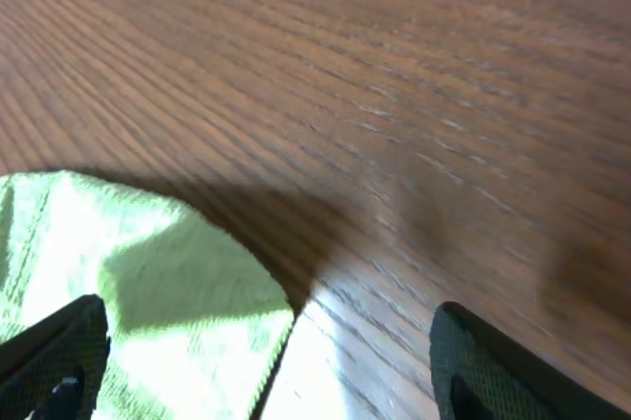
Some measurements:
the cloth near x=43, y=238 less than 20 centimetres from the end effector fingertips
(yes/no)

yes

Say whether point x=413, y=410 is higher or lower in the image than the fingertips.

lower

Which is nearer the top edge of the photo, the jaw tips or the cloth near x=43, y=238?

the cloth near x=43, y=238

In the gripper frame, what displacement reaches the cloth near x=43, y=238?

9.9 centimetres to the left, 3.8 centimetres down, 9.3 centimetres forward

